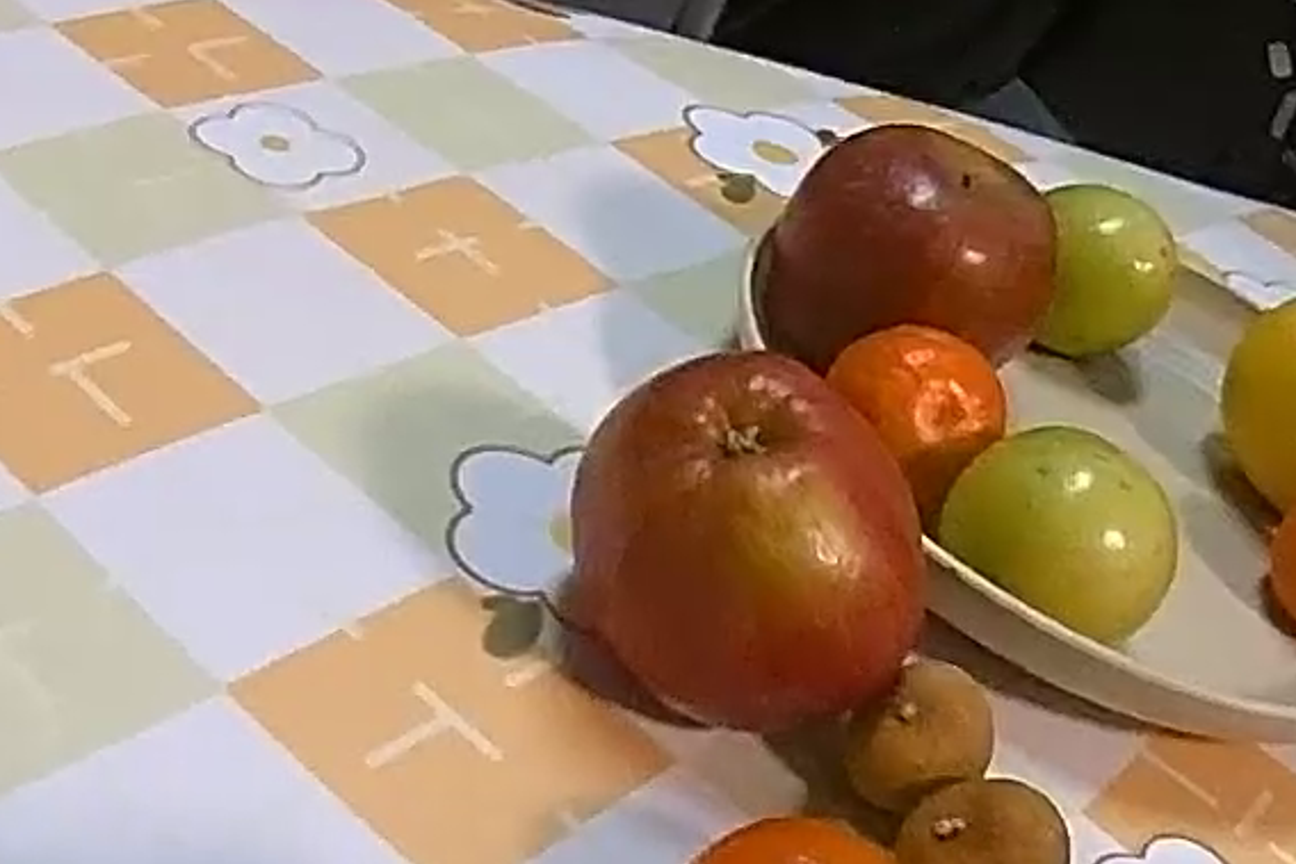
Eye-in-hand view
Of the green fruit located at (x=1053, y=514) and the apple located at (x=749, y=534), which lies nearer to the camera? the apple
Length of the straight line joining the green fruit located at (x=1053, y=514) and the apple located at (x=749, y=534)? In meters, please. 0.079 meters
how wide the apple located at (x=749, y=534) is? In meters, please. 0.057 meters
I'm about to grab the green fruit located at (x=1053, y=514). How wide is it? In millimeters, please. 46 millimeters
